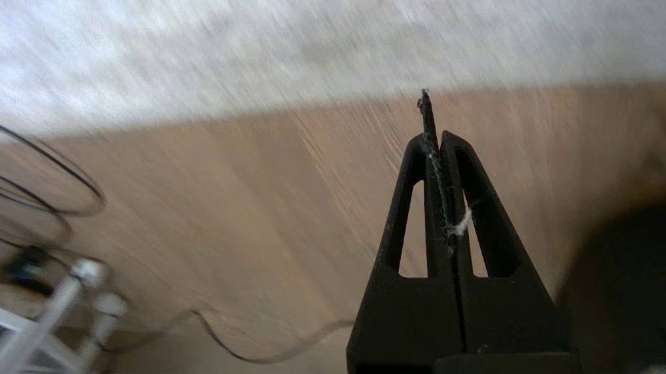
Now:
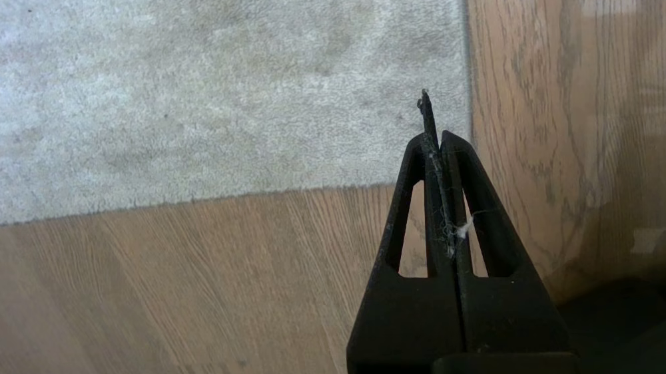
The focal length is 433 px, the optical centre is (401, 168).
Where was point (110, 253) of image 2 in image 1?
[302, 146]
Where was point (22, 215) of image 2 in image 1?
[217, 111]
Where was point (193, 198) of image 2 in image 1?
[398, 91]
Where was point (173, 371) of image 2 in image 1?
[358, 249]
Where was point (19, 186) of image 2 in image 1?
[212, 83]
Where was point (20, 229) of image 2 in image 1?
[214, 125]
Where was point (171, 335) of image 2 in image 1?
[358, 220]
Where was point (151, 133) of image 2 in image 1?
[358, 20]
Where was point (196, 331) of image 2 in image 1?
[384, 216]
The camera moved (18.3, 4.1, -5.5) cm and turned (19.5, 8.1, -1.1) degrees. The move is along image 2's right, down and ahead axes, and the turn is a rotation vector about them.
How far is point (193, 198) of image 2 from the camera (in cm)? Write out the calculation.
Same point in image 1: (398, 91)
Lens distortion: small
With the camera's turn undone = (398, 91) rotated by (-19.5, -8.1, 1.1) degrees = (336, 239)
Disparity in x = 336 - 193 = 143 px
Pixels from centre = 336 - 401 = -65 px
Depth = (focal length * move right - pixels from centre * move ahead) / disparity = (433 * 18.3 - (-65) * (-5.5)) / 143 = (7923.9 - 357.5) / 143 = 7566.4 / 143 = 52.9 cm
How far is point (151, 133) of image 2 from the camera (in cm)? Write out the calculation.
Same point in image 1: (358, 20)
Lens distortion: small
With the camera's turn undone = (358, 20) rotated by (-19.5, -8.1, 1.1) degrees = (300, 170)
Disparity in x = 300 - 151 = 149 px
Pixels from centre = 300 - 401 = -101 px
Depth = (focal length * move right - pixels from centre * move ahead) / disparity = (433 * 18.3 - (-101) * (-5.5)) / 149 = (7923.9 - 555.5) / 149 = 7368.4 / 149 = 49.5 cm
